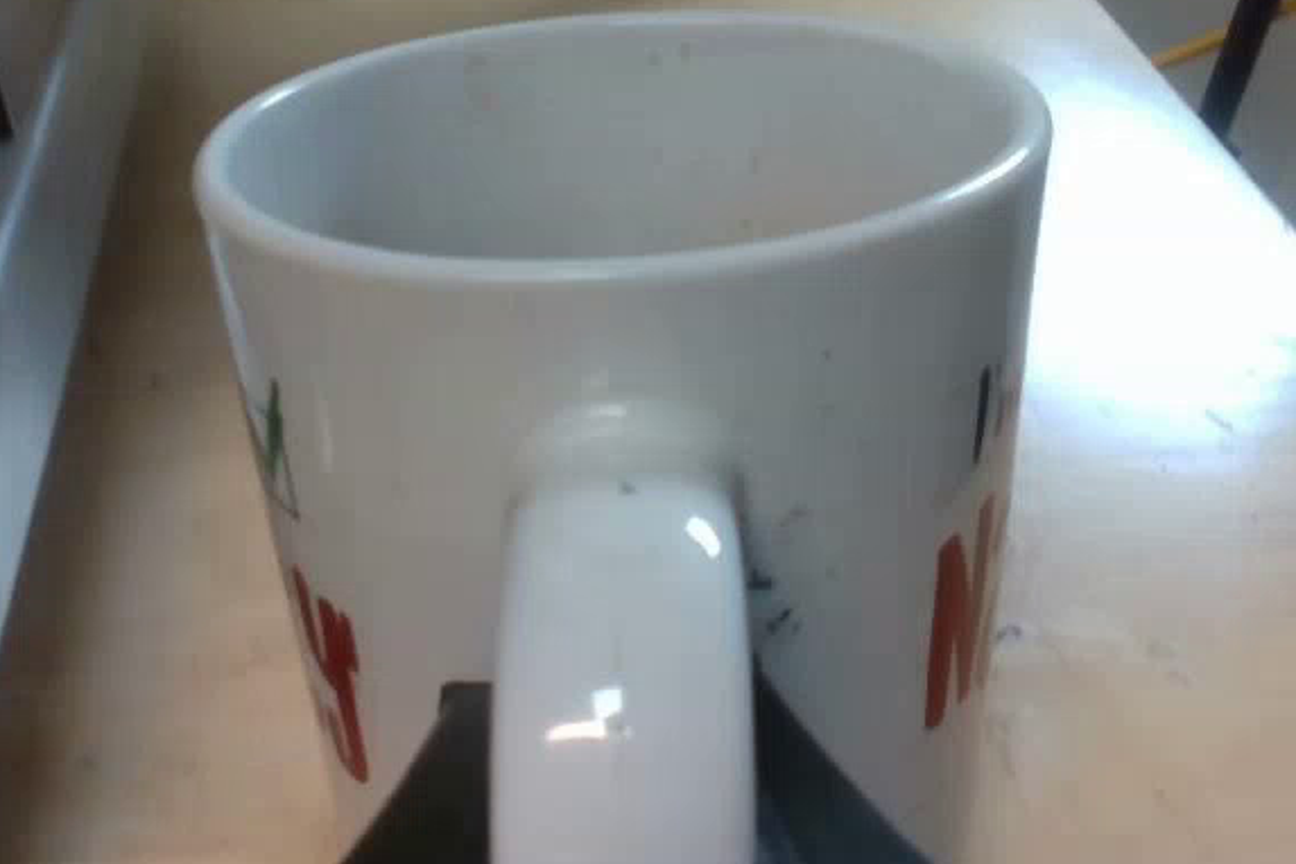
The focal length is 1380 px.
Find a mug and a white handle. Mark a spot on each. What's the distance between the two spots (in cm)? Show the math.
Mug: pixel (629, 301), depth ≈ 10.8 cm
White handle: pixel (618, 663), depth ≈ 8.9 cm
Offset across the image ≈ 2.6 cm
Depth offset = 10.8 - 8.9 = 1.9 cm
Distance = sqrt(offset across the image^2 + depth offset^2) = sqrt(2.6^2 + 1.9^2) = 3.2 cm
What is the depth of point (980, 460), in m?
0.138
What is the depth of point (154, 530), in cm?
23.7
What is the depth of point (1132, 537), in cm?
24.8
